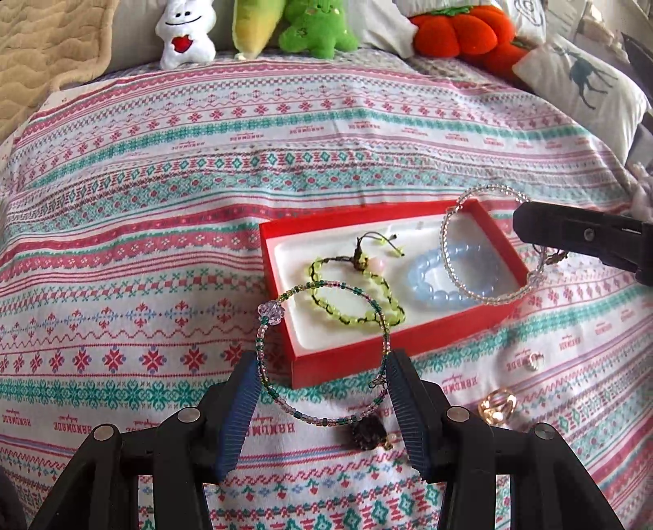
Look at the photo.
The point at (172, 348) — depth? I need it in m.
Its depth is about 0.177 m.
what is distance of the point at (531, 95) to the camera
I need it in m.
The depth is 0.390 m.
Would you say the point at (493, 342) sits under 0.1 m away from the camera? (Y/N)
N
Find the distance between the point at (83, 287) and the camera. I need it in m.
Estimated at 0.188 m.
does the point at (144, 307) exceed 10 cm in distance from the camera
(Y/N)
Y
